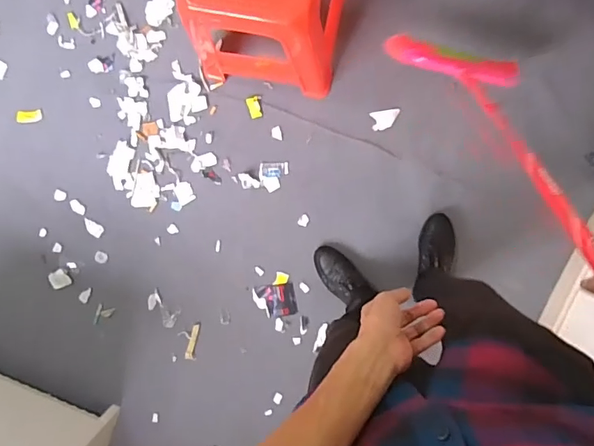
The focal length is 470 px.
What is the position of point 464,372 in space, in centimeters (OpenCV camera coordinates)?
(18.3, 16.5, 53.1)

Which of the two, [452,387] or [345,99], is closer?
[452,387]

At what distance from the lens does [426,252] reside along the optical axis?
1325 millimetres

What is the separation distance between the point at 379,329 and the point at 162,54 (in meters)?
1.135

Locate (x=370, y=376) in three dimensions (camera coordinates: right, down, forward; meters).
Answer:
(0.077, 0.164, 0.508)

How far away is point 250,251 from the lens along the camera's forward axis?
142.5 cm

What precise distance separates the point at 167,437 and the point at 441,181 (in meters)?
1.163

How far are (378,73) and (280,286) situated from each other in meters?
0.676

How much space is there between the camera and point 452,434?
0.376 meters

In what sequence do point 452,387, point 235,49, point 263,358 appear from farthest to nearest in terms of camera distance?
point 263,358
point 235,49
point 452,387

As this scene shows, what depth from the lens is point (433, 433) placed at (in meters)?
0.385

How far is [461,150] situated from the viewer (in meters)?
1.308

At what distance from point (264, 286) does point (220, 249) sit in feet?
0.580

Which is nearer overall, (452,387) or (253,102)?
(452,387)

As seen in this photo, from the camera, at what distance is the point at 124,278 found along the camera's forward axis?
145.2 cm

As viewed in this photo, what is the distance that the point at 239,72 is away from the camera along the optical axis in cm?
133.0

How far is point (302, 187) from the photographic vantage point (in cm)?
139.0

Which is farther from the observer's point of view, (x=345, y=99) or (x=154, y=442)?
(x=154, y=442)

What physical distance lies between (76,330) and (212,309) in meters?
0.450

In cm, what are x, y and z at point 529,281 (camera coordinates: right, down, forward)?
(61.9, 15.6, 130.6)

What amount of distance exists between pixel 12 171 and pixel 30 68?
324 millimetres

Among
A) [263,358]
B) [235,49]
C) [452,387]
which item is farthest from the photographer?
[263,358]

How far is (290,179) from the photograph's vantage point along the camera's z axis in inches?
54.69
